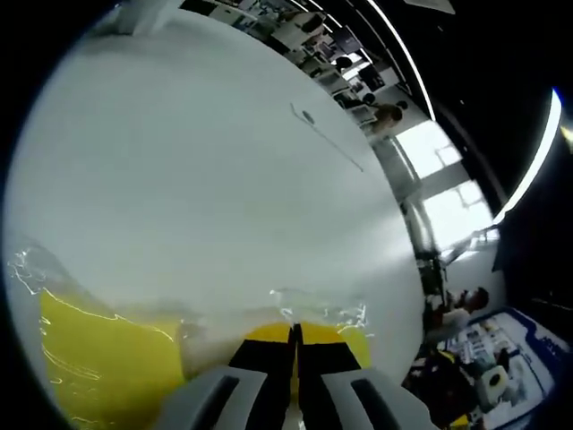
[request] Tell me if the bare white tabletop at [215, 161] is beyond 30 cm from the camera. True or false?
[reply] false
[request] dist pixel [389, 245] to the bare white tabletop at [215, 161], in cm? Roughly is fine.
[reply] Roughly 44 cm.
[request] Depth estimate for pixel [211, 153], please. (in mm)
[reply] Close to 149 mm.
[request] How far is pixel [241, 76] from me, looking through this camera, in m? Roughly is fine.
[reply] Its depth is about 0.24 m.
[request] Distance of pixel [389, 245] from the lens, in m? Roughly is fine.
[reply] Pixel [389, 245] sits about 0.45 m away.
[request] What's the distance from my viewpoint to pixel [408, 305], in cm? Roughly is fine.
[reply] The camera is 43 cm from pixel [408, 305].
